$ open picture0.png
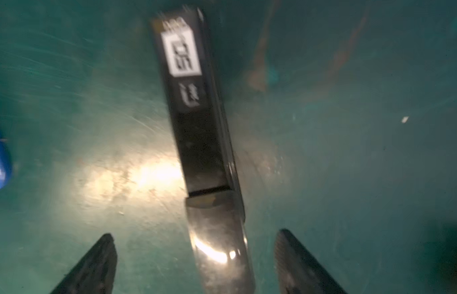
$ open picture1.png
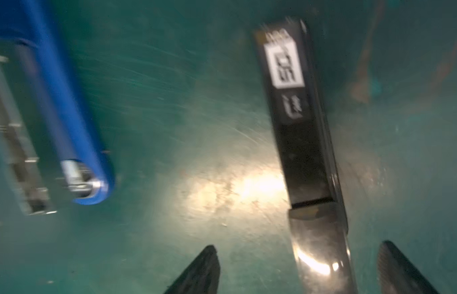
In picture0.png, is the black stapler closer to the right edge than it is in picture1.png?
No.
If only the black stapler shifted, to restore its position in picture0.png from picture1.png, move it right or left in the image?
Left.
